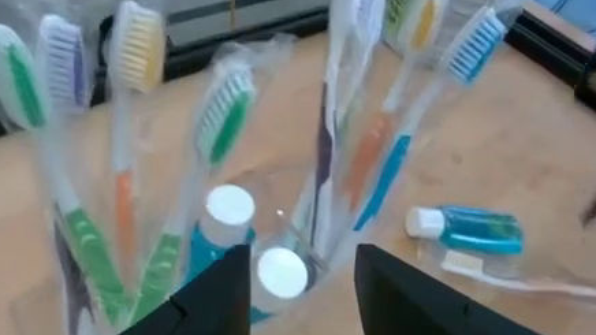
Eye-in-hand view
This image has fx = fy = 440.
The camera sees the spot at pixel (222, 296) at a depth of seventy-five millimetres.
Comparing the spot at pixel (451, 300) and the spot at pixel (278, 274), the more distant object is the spot at pixel (278, 274).
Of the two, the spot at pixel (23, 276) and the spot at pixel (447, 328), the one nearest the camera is the spot at pixel (447, 328).
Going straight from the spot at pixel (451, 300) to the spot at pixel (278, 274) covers one hundred thirteen millimetres.
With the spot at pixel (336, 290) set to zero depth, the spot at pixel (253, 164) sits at fifty millimetres.
